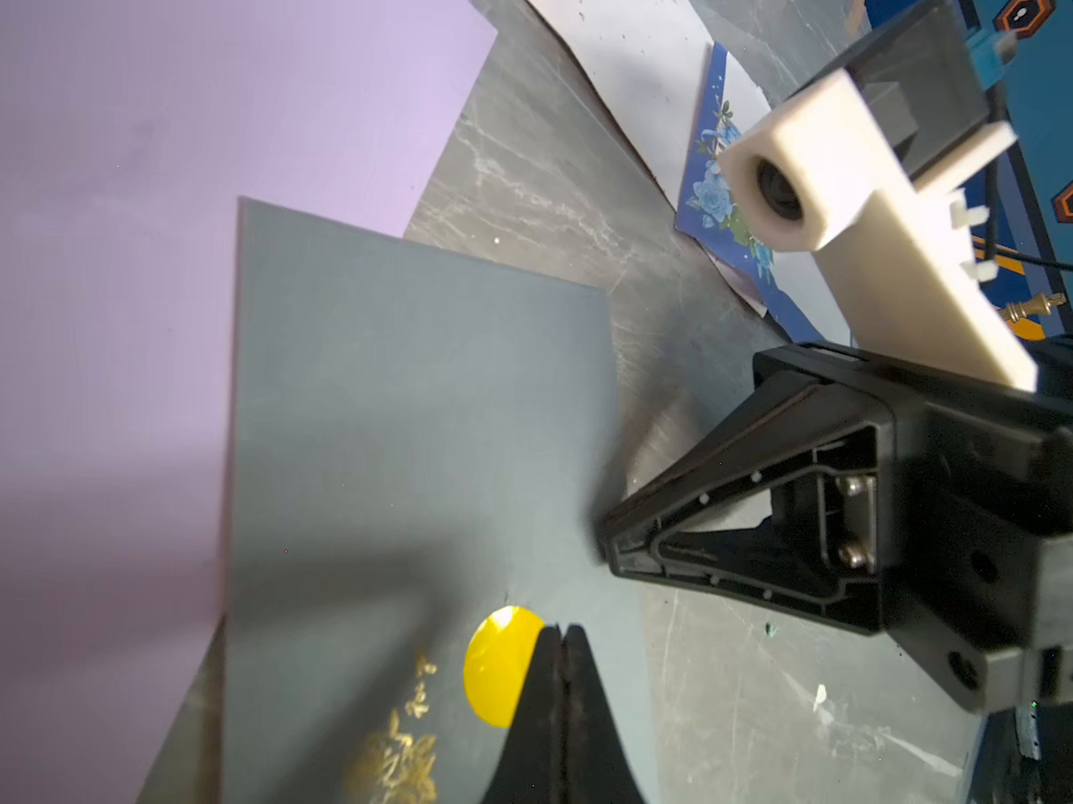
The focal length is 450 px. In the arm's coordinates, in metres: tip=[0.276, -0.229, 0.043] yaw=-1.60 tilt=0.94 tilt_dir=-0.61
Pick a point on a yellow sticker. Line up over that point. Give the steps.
Yellow sticker: pixel (496, 664)
Where the gripper would land: (500, 627)
Error right in the image ≈ -0.001 m
Error up in the image ≈ -0.008 m
Image right, in the arm's axes = (cos(yaw), sin(yaw)) = (cos(-1.60), sin(-1.60)) = (-0.029, -1.000)
Image up, in the arm's axes = (-sin(yaw), cos(yaw)) = (1.000, -0.029)
Move = error right × image right + error up × image up = -0.001 × (-0.029, -1.000) + (-0.008) × (1.000, -0.029) = (-0.008, 0.001) m
Goal = tip + move = (0.276, -0.229) + (-0.008, 0.001) = (0.268, -0.228) m
Length of the move = √((-0.008)² + 0.001²) = 0.008 m
Lined up already (within 0.02 m)? 0.008 < 0.02, so yes
